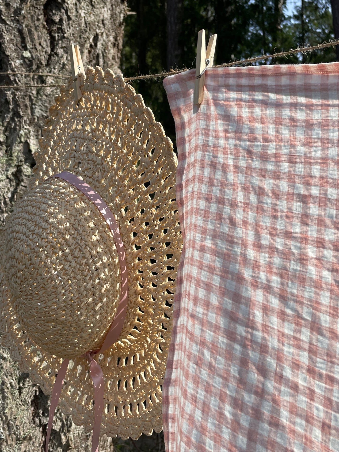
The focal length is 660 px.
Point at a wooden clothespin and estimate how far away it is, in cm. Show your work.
Pixel: (203, 64)
Endpoints: (196, 105), (203, 30)
Span in the image = √((203 - 196)² + (105 - 30)²) = 75 px
True span ≈ 7.1 cm
Distance from the camera = focal length × true span / span in the image = 660 × 7.1 / 75 = 62.5 cm
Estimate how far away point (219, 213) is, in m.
0.604
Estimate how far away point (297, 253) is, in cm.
55.7
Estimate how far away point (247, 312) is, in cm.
57.2
